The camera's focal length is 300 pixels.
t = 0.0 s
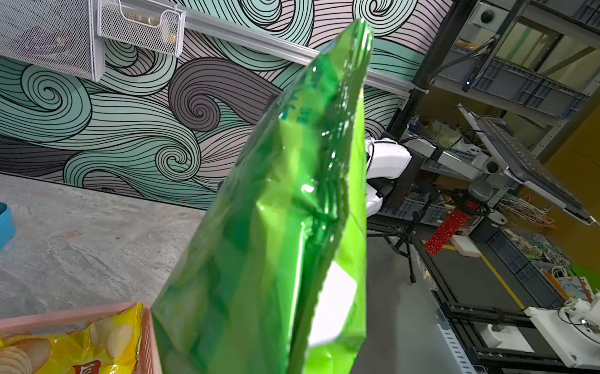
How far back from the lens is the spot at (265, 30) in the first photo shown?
Its depth is about 63.6 cm.
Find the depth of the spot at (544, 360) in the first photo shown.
The camera is 69.8 cm from the spot at (544, 360) in the first photo shown.
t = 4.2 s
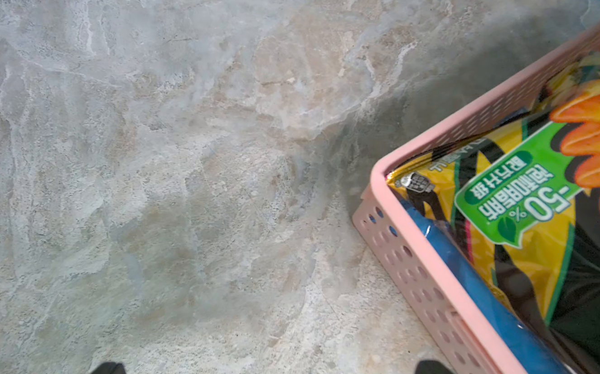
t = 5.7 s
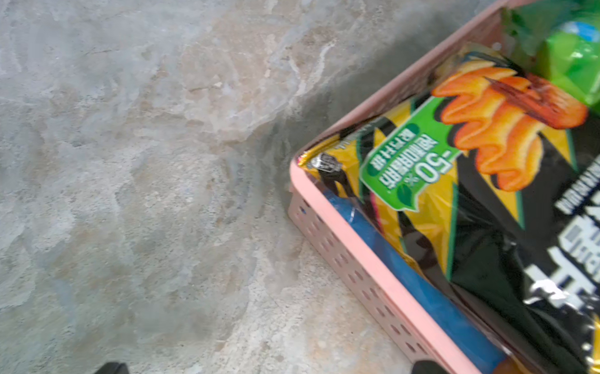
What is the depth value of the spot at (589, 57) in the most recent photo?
The depth is 22.1 cm.
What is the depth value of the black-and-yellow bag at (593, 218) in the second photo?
The depth is 17.0 cm.
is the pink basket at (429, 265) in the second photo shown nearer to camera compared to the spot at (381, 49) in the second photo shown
Yes
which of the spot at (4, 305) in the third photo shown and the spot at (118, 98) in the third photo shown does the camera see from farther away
It would be the spot at (118, 98) in the third photo shown.
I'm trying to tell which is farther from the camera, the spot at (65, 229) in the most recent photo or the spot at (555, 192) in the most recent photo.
It's the spot at (65, 229) in the most recent photo.
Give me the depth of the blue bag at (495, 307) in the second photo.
20.2 cm.
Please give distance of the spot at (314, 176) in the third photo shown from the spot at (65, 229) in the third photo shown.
20.0 cm
